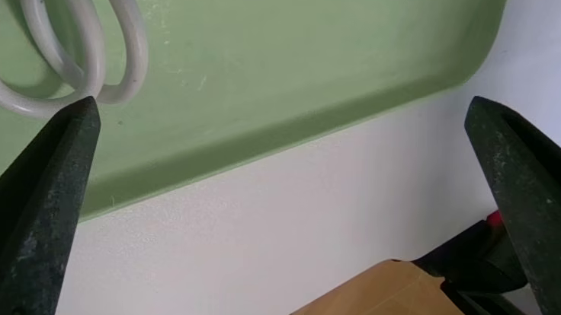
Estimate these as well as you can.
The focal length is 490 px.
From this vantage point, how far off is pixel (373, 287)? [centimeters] approx. 233.8 cm
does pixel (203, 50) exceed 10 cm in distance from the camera yes
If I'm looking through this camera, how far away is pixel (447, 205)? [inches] approx. 16.2 in
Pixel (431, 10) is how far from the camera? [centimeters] approx. 27.2 cm
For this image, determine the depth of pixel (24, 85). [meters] approx. 0.150 m
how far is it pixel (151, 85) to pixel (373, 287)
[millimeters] approx. 2294 mm
